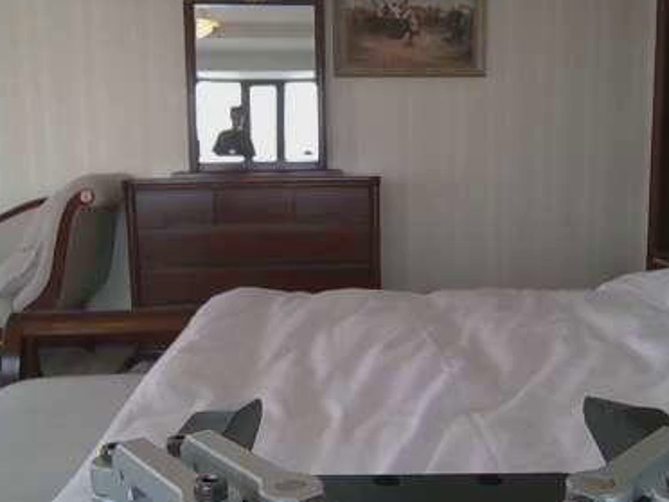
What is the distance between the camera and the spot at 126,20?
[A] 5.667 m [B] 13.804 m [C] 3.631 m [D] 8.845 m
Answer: [C] 3.631 m
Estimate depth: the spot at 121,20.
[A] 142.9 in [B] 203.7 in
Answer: [A] 142.9 in
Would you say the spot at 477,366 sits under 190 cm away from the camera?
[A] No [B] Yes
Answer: [B] Yes
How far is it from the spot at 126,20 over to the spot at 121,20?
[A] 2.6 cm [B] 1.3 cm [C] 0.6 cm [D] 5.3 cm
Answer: [A] 2.6 cm
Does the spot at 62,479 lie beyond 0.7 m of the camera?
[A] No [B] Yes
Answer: [B] Yes
